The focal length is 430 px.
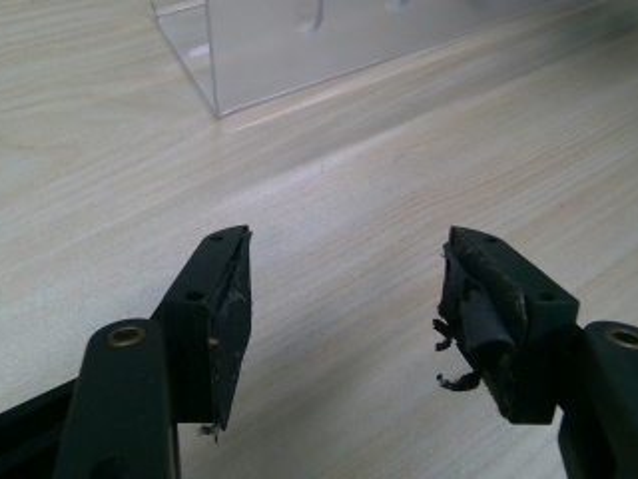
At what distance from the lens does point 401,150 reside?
17.7cm

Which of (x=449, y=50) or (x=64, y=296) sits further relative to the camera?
(x=449, y=50)

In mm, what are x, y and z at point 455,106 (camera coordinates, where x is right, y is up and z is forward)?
(61, 59, 194)

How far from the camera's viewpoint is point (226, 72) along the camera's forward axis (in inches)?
6.17

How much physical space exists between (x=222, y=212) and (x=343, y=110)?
7.0 centimetres

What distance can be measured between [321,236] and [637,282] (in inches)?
4.78

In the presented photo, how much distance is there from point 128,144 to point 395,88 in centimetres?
11.5

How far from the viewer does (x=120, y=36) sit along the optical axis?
183mm

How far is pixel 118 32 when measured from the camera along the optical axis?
0.604 ft

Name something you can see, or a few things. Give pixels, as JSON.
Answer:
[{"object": "clear plastic rack", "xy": [290, 48]}]

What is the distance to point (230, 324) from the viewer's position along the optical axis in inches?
3.26

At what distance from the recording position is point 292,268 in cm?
14.6

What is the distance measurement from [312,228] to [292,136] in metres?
0.042

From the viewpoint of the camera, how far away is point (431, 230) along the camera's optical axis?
161mm

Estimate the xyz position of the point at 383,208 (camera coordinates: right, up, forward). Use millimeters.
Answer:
(24, 12, 163)

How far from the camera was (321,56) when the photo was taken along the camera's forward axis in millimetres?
177

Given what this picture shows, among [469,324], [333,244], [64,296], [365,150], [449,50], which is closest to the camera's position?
[469,324]

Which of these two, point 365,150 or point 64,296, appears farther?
point 365,150
